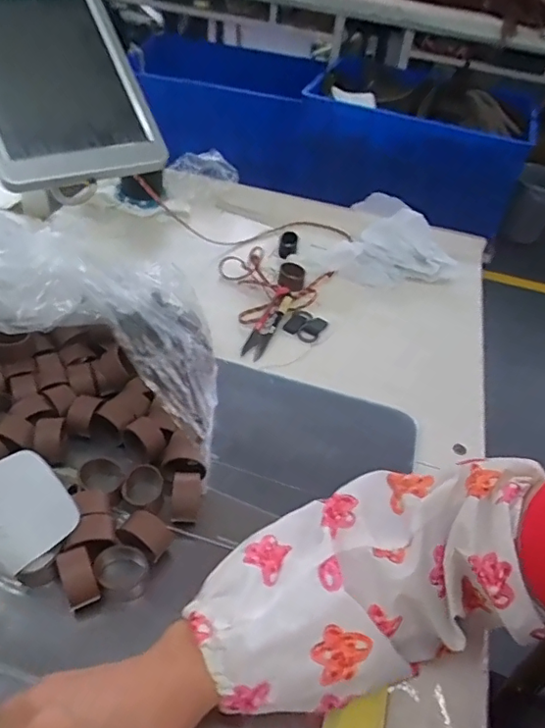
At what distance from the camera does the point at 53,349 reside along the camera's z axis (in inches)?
18.31

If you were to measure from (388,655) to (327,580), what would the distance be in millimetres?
57

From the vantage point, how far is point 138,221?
709 mm

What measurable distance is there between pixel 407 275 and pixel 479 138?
161.0 cm

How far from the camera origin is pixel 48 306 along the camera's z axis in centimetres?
42.1

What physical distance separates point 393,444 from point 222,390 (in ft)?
0.519

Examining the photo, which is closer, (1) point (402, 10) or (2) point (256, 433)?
(2) point (256, 433)

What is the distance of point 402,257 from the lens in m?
0.654

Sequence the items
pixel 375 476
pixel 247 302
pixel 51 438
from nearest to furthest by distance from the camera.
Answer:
pixel 375 476 → pixel 51 438 → pixel 247 302

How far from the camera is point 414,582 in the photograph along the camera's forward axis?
0.975 ft

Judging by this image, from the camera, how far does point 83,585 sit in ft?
1.098

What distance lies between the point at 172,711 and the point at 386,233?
559 millimetres

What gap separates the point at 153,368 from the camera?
0.424m

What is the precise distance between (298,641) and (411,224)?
0.535 meters

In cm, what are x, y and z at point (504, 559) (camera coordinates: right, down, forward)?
(12.3, 10.4, 28.9)

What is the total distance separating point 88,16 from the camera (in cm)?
52.2

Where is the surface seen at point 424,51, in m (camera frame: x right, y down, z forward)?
(0.702, -1.438, 2.510)

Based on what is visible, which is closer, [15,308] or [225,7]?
[15,308]

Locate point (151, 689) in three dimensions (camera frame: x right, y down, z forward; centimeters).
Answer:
(-5.9, 15.8, 26.4)

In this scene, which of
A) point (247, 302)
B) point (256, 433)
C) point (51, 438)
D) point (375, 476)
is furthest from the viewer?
point (247, 302)

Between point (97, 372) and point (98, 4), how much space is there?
0.353 metres

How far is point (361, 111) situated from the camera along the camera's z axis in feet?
6.868

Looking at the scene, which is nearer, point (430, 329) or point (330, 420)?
point (330, 420)
